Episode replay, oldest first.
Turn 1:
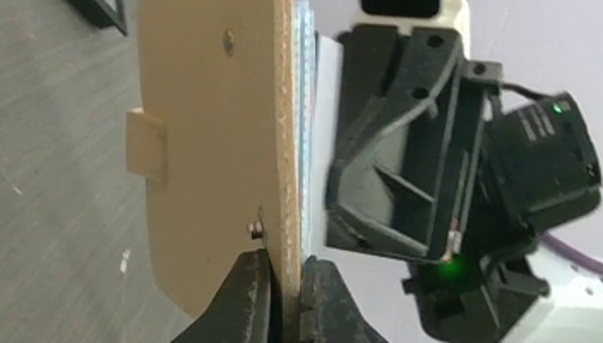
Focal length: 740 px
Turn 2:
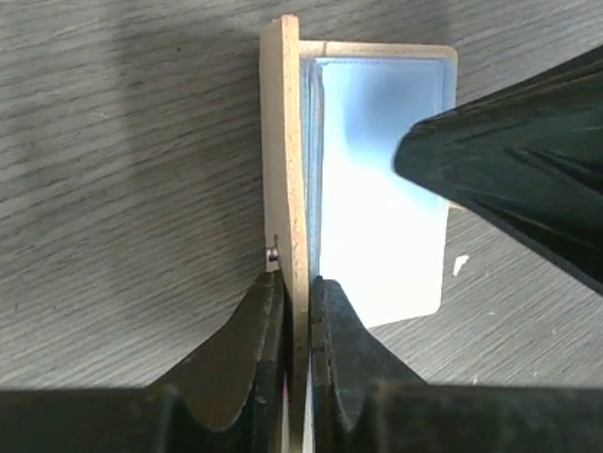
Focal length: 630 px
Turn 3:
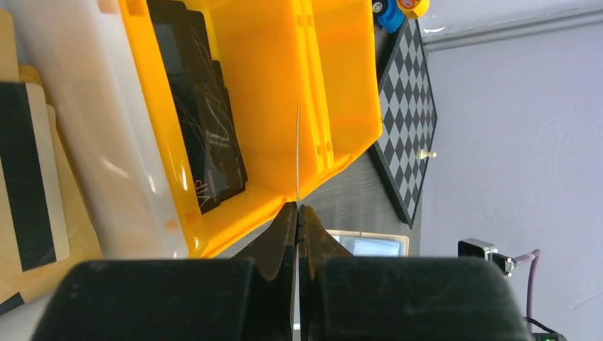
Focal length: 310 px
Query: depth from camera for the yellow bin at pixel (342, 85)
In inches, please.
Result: 12.5 inches
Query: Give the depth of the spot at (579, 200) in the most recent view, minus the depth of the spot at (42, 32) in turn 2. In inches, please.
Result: 18.2 inches
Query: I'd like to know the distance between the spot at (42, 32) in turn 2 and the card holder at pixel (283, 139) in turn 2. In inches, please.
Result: 2.9 inches
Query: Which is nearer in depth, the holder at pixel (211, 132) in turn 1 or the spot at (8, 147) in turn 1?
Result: the holder at pixel (211, 132) in turn 1
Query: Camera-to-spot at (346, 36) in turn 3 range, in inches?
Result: 11.7 inches
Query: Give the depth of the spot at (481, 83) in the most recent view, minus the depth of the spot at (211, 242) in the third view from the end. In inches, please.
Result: 21.7 inches
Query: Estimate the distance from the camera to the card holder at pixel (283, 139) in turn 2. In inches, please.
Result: 4.9 inches
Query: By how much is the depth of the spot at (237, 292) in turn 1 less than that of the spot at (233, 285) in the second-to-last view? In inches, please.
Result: 3.3 inches
